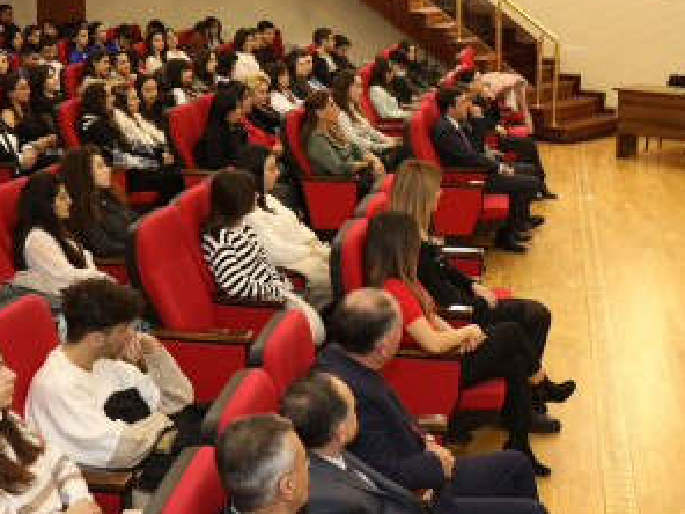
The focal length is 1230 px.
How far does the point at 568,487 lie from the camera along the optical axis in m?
4.43

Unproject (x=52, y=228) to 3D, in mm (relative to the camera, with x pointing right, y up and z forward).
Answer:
(-1046, 111, 4600)

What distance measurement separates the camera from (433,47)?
493 inches

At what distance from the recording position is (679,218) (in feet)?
28.6

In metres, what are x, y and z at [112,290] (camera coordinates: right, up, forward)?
(-0.61, -0.09, 3.39)

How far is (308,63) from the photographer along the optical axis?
9.89 m

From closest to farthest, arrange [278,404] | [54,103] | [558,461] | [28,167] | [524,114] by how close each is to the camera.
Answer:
[278,404]
[558,461]
[28,167]
[54,103]
[524,114]

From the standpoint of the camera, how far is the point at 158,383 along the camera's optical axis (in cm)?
384

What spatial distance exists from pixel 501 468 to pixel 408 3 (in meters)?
9.45

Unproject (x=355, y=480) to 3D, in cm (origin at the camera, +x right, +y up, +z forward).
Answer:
(3, -51, 287)

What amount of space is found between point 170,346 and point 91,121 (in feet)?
10.6

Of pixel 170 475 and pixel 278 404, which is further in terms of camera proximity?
pixel 278 404

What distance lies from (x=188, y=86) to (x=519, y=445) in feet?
16.4

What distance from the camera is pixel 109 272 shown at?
4883 mm

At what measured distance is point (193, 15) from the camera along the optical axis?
1423 cm

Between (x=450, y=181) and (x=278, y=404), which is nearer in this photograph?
(x=278, y=404)

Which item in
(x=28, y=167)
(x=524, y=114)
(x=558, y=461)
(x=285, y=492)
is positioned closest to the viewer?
(x=285, y=492)

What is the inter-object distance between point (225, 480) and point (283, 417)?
0.68ft

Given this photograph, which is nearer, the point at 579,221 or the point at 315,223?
the point at 315,223

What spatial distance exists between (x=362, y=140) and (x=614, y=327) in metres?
2.66

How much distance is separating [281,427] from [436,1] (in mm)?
11023

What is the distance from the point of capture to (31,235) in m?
4.56

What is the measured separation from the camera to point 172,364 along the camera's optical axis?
3.86 metres
